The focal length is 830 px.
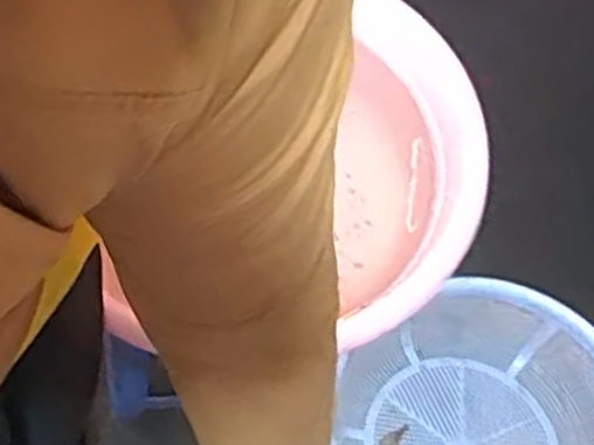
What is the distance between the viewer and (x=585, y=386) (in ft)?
2.518

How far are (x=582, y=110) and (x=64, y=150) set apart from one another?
5.544 feet

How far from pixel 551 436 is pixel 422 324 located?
0.503 feet

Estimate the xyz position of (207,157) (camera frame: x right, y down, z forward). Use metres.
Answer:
(-0.026, -0.019, 0.238)

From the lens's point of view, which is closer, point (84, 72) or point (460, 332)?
point (84, 72)

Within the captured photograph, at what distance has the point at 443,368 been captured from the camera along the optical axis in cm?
80.9

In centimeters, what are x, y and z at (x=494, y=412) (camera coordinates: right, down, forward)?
(18.1, 17.9, 79.6)

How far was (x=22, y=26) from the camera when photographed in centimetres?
15.6

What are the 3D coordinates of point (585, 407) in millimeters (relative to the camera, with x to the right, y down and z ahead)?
(253, 165, 769)

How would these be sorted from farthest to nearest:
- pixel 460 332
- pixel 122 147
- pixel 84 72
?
pixel 460 332 → pixel 122 147 → pixel 84 72

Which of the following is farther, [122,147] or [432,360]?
[432,360]

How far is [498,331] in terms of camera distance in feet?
2.606

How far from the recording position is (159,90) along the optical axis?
0.579ft

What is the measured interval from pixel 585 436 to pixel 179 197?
624mm

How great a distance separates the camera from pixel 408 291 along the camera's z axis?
29.65 inches

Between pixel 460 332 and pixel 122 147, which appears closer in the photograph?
pixel 122 147

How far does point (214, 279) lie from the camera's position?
0.978 ft

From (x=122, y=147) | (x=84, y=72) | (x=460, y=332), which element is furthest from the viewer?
(x=460, y=332)

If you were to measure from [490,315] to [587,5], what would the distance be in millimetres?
1236

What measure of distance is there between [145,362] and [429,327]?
369 millimetres

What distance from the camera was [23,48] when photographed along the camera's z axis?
0.158 meters

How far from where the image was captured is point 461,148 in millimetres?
779

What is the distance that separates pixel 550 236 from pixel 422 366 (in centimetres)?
88.9
